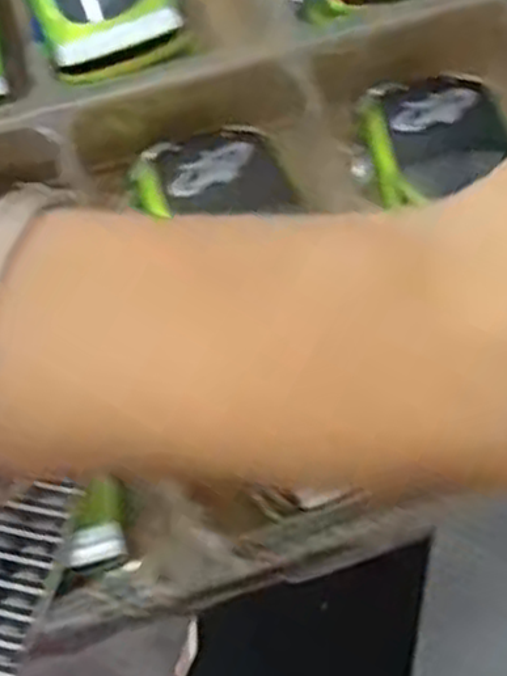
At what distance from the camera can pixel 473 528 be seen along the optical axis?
1.02 meters

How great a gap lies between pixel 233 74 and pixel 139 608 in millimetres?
171

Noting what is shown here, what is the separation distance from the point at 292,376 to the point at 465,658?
95.2cm

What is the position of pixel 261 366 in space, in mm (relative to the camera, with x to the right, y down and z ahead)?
(1, 5, 154)

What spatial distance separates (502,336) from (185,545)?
0.12m

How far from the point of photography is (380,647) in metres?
0.54

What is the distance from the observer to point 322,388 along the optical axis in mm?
155

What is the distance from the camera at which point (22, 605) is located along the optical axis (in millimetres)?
229

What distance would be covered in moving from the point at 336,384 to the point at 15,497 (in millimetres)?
123

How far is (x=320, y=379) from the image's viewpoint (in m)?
0.15

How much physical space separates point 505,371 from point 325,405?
0.098 ft

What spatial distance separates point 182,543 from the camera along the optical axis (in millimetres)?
241

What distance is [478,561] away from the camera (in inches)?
40.25

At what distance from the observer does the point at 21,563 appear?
0.23 metres

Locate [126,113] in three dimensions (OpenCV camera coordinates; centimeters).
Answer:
(-4.1, -7.3, 29.3)

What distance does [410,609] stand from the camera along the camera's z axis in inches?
21.67

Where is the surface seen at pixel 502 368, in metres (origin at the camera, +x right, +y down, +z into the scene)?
(0.040, 0.005, 0.149)

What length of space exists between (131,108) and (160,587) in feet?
0.50
